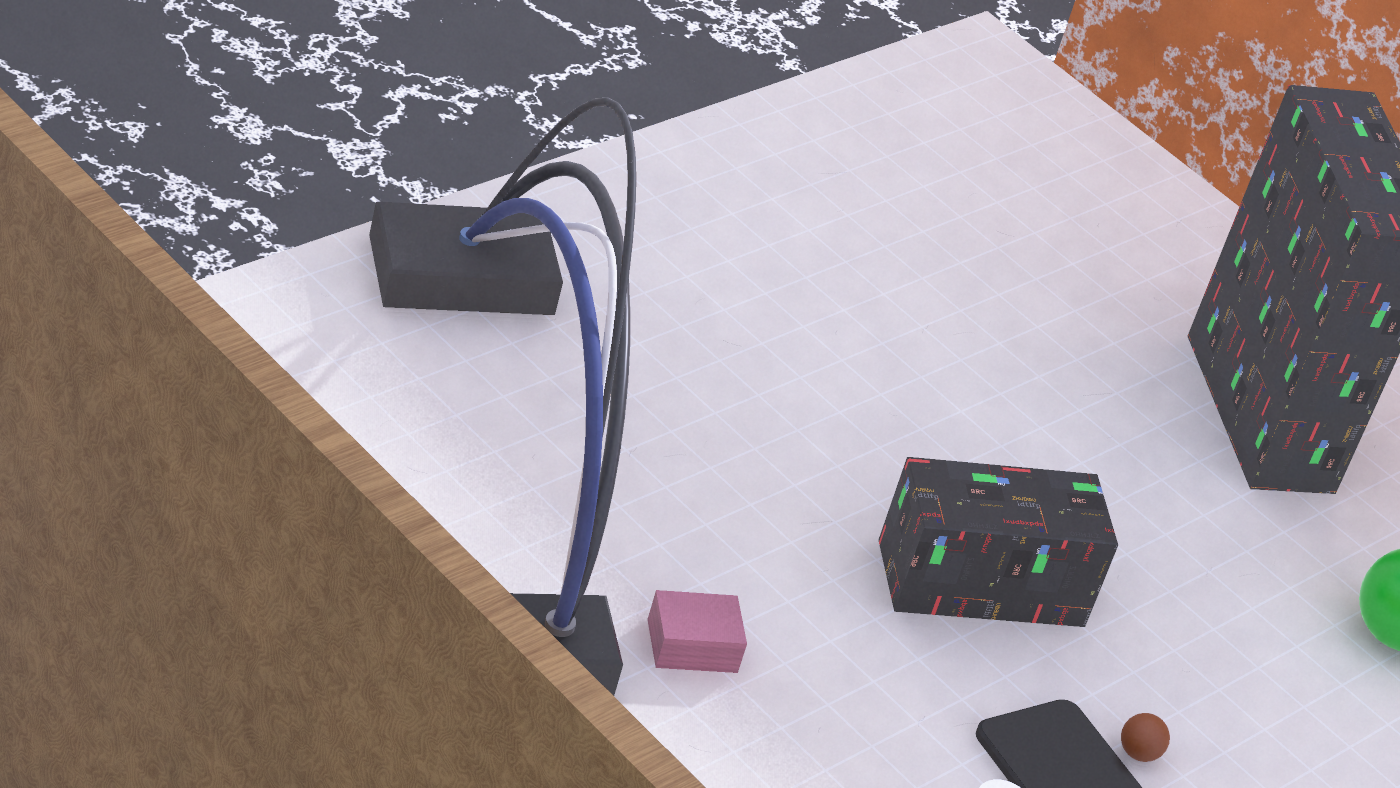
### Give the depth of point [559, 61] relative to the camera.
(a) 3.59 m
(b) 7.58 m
a

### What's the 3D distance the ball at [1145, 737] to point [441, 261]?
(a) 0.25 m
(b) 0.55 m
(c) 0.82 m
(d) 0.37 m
b

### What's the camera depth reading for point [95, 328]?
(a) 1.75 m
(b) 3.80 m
a

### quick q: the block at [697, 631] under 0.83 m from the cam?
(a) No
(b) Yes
a

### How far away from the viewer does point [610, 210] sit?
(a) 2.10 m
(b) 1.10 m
a

